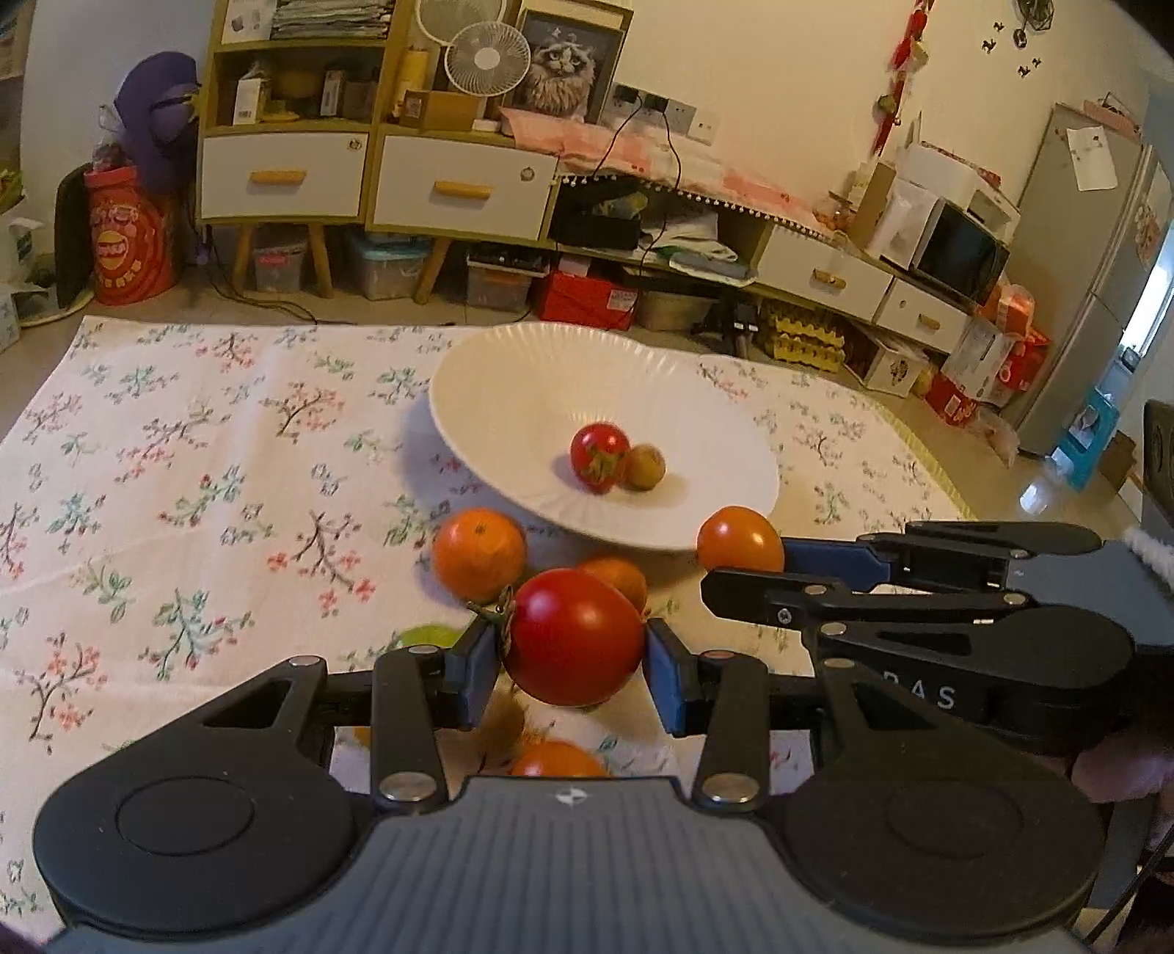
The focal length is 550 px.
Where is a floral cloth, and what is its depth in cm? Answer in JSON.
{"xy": [218, 505], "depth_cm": 24.3}
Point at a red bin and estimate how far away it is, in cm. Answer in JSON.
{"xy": [148, 230], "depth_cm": 85.4}
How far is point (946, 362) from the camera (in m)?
1.58
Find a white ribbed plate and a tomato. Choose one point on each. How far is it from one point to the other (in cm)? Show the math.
White ribbed plate: pixel (511, 392), depth ≈ 33.9 cm
Tomato: pixel (577, 634), depth ≈ 13.2 cm
Offset across the image ≈ 10.9 cm
Depth offset = 33.9 - 13.2 = 20.7 cm
Straight-line distance = √(offset across the image² + depth offset²) = √(10.9² + 20.7²) = 23.4 cm
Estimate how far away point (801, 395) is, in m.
0.50
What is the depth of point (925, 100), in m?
1.11
